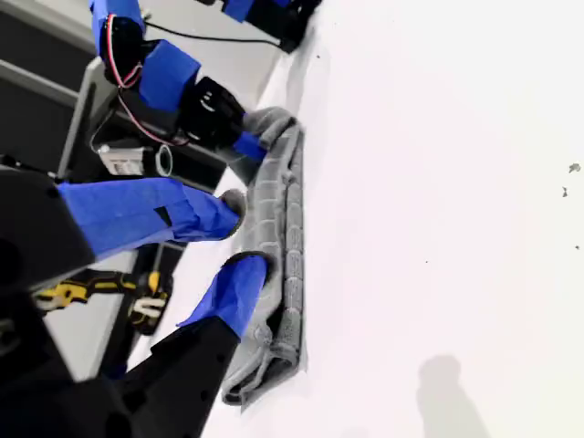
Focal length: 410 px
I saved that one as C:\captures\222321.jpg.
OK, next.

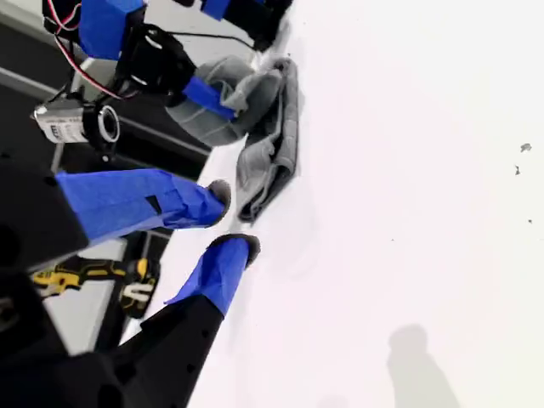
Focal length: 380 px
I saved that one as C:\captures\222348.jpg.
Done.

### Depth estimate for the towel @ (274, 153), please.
14.5 in.

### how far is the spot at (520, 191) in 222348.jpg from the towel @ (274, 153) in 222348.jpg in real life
I'd say 9.7 in.

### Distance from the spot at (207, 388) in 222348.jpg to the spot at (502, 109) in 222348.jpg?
Roughly 12.0 in in a straight line.

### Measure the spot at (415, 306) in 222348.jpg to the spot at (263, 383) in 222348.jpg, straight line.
Looks like 5.3 in.

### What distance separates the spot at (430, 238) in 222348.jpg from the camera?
Roughly 6.7 in.

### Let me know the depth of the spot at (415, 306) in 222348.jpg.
The spot at (415, 306) in 222348.jpg sits about 6.6 in away.

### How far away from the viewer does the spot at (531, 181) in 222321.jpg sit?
The camera is 6.2 in from the spot at (531, 181) in 222321.jpg.

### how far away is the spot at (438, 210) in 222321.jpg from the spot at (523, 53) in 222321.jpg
They're about 3.1 in apart.

